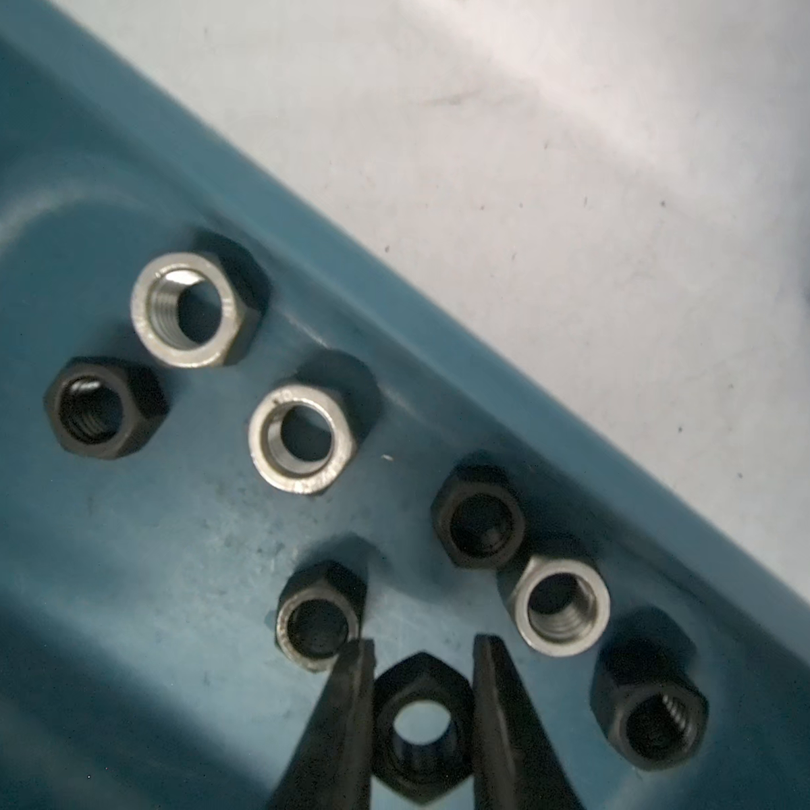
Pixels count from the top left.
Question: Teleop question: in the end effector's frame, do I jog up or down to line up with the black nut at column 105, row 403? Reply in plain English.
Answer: In the gripper's own frame, pointing straight at the black nut at column 105, row 403 requires the gripper to move up.

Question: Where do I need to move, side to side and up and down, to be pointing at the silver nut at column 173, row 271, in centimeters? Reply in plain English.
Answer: To center the silver nut at column 173, row 271 on the tool axis, the gripper moves 6 cm left and 7 cm up.

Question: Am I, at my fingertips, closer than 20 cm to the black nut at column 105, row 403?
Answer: Yes.

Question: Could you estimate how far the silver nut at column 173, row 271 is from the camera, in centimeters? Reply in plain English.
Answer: The camera is separated from the silver nut at column 173, row 271 by 10 cm.

